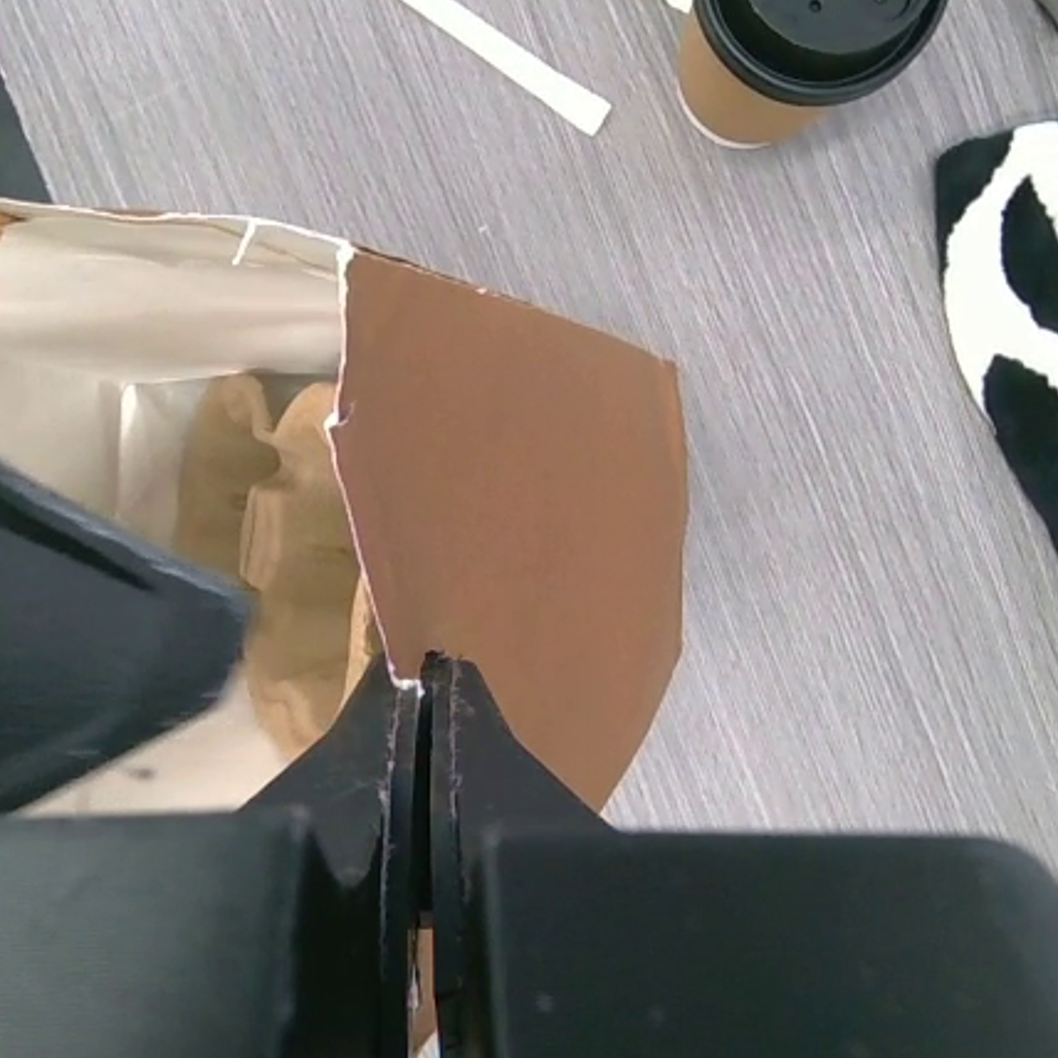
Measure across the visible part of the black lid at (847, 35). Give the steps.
Physical size ≈ 7.7 cm
Endpoints: (705, 35), (928, 35)
Apparent size = 928 − 705 = 223 px
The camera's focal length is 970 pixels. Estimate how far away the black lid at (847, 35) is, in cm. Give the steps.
Distance = focal length × physical size ÷ apparent size = 970 × 7.7 ÷ 223 = 33.5 cm
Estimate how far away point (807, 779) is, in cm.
44.7
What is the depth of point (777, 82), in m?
0.336
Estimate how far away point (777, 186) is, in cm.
42.7
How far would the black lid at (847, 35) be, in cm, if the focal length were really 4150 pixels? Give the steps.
Distance = focal length × physical size ÷ apparent size = 4150 × 7.7 ÷ 223 = 143.3 cm
